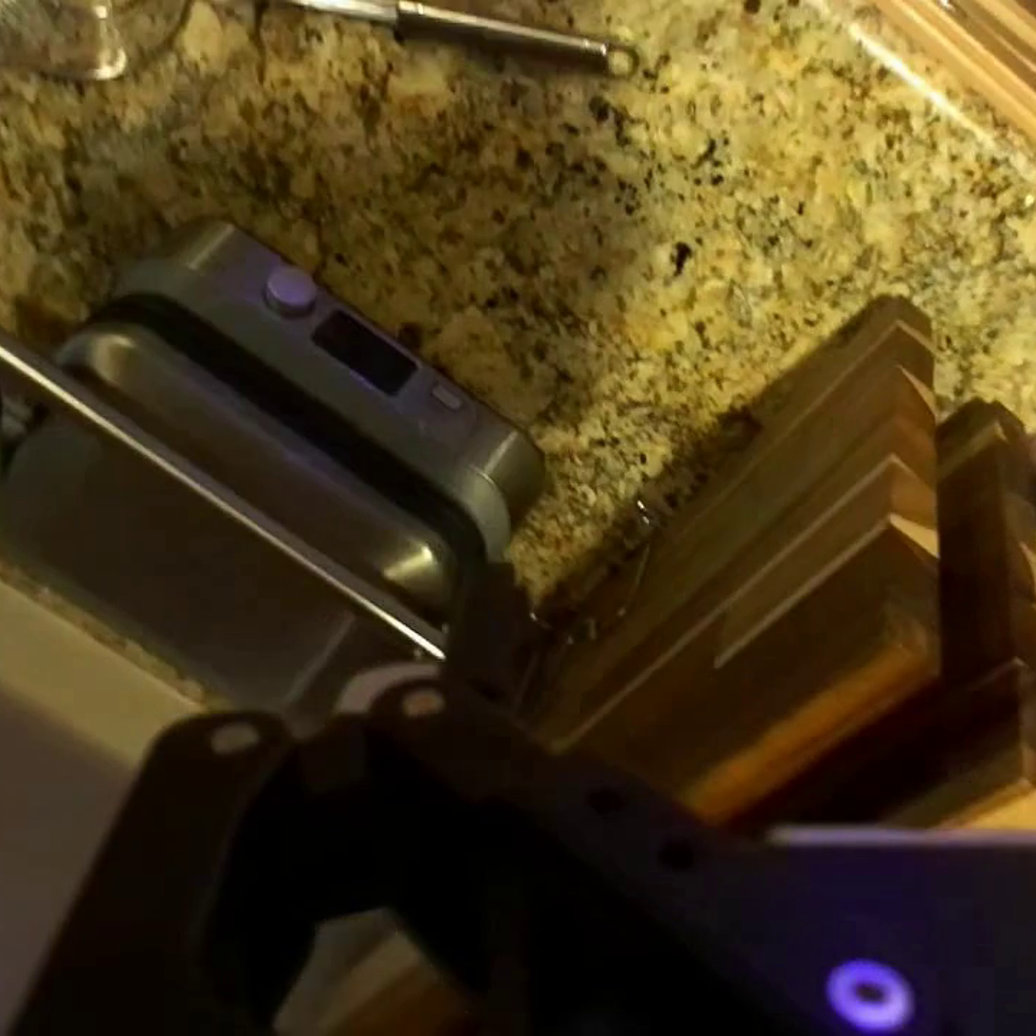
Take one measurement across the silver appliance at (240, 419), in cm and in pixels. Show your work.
True size ≈ 26.3 cm
Edges: (103, 616), (328, 295)
Size in the image = √((328 - 103)² + (616 - 295)²) = 392 px
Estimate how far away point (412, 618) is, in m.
0.58
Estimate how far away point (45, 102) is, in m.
0.68
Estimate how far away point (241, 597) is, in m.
0.67
